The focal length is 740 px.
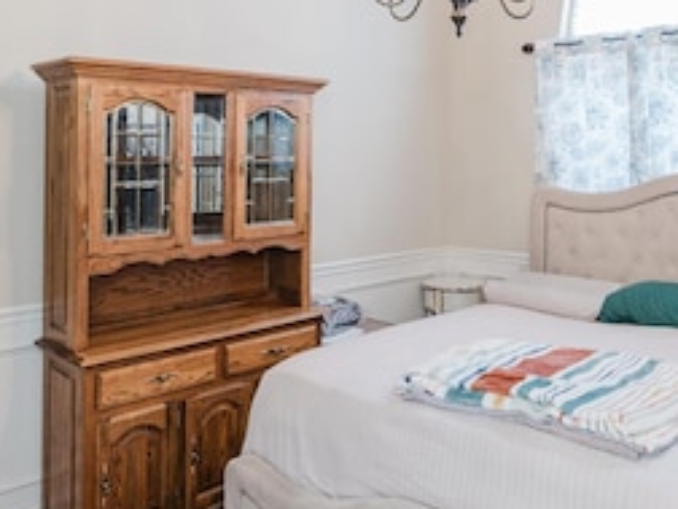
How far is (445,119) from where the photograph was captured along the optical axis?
4.60 metres

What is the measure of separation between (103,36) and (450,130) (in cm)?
228

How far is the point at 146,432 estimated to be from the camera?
2.88 m

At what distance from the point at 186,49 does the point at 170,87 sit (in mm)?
581

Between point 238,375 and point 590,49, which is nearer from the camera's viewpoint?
point 238,375

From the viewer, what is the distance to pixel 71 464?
2.81 m

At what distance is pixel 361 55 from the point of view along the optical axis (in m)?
4.08

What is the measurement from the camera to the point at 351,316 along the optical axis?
383 centimetres

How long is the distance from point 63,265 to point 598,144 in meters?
2.65

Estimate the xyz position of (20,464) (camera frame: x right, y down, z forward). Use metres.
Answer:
(-1.23, 0.81, 3.03)

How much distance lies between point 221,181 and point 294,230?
436 millimetres

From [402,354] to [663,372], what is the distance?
0.88m

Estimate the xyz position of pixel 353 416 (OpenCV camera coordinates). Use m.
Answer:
(0.05, 0.48, 2.26)

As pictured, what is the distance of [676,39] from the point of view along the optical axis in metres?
3.42

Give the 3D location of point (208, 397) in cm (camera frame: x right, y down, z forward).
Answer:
(-51, 56, 304)

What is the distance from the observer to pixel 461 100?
14.8 ft

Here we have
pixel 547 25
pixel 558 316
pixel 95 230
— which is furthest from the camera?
pixel 547 25

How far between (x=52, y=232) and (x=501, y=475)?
75.0 inches

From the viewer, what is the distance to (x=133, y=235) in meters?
2.86

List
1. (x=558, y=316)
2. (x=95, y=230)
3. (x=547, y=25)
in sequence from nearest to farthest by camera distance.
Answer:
(x=95, y=230)
(x=558, y=316)
(x=547, y=25)

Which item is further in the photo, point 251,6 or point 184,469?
point 251,6

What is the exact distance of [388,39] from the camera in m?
4.21

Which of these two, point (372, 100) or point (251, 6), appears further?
point (372, 100)
